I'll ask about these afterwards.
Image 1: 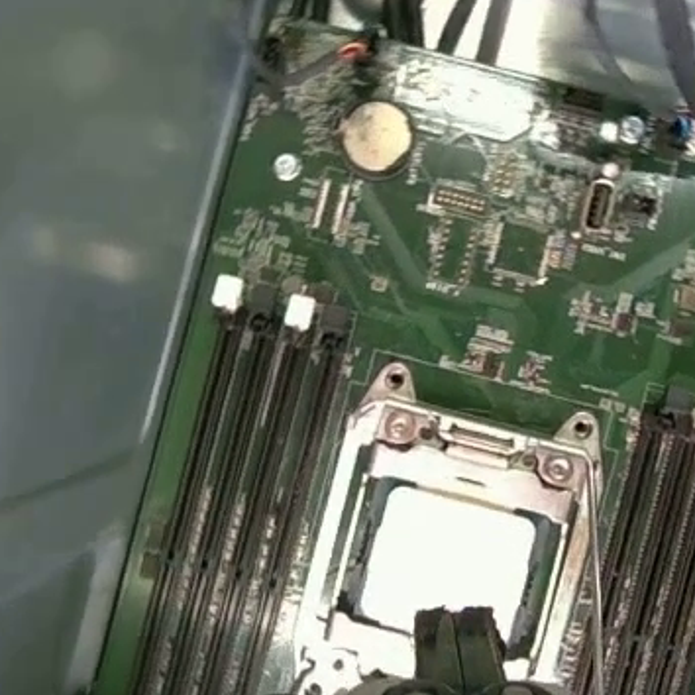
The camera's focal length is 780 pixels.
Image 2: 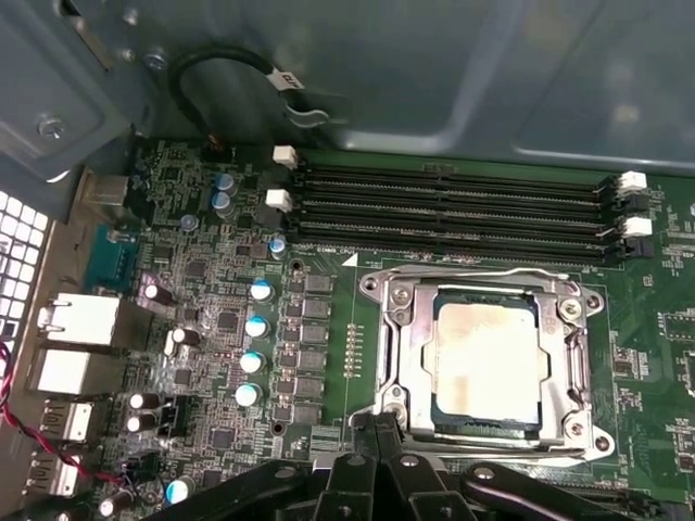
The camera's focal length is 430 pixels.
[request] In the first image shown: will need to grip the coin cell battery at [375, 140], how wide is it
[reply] 22 mm
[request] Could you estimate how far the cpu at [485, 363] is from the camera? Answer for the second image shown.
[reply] 166 mm
